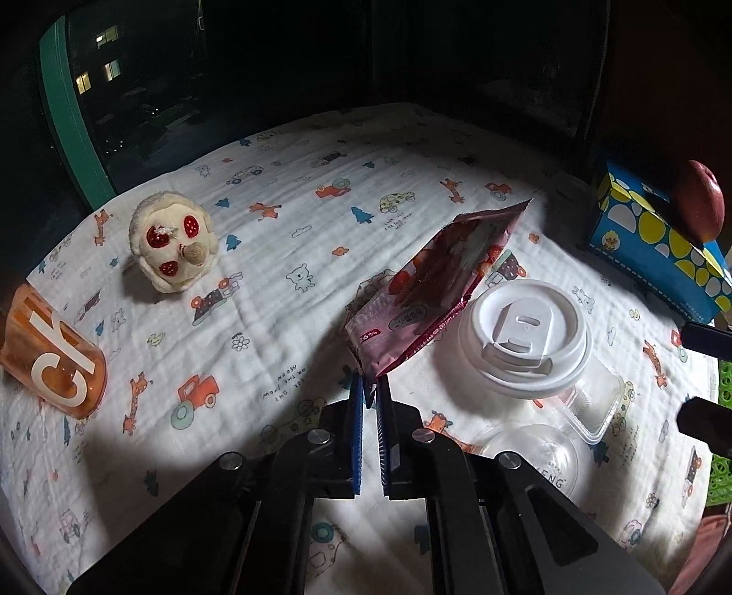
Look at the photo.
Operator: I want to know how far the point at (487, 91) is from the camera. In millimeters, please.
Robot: 403 mm
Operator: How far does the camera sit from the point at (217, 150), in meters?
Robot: 0.343 m
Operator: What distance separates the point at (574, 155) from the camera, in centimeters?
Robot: 35.8 cm
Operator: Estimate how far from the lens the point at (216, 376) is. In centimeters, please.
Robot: 17.0 cm
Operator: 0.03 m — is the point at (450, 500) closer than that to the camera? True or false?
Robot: false
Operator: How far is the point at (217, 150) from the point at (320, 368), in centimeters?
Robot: 38.9 cm
